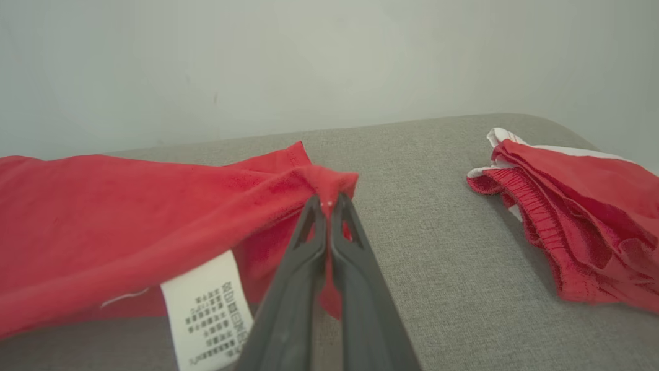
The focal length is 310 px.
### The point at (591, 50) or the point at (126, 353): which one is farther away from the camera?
The point at (591, 50)

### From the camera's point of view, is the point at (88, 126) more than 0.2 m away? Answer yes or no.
Yes

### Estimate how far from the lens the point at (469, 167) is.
Approximately 0.293 m

